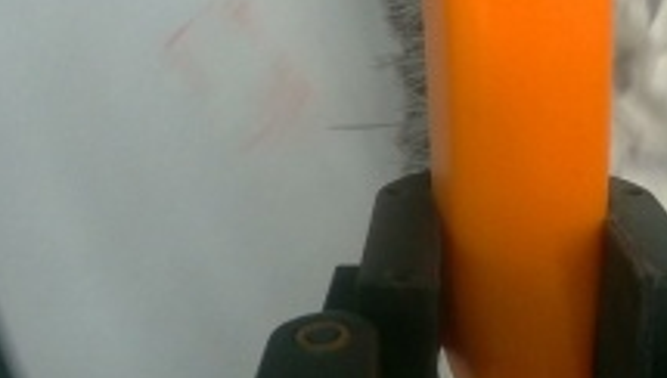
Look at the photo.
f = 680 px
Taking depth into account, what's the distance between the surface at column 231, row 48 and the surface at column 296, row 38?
About 0.8 inches.
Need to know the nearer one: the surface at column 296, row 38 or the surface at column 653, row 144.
The surface at column 653, row 144.
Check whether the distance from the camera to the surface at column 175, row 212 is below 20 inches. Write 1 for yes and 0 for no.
1
